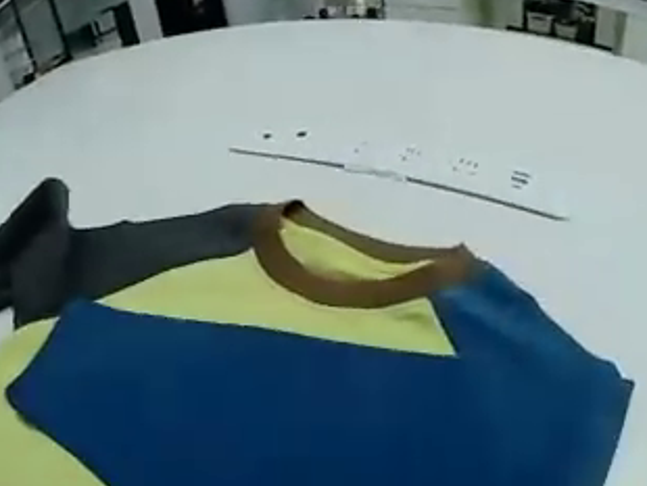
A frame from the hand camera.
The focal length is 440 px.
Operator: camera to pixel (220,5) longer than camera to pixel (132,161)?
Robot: Yes.
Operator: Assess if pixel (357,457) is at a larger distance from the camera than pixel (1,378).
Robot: No.
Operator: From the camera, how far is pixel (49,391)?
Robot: 0.203 meters.
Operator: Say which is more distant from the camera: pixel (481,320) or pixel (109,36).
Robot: Pixel (109,36).
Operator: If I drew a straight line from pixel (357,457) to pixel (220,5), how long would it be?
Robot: 2.664 meters.
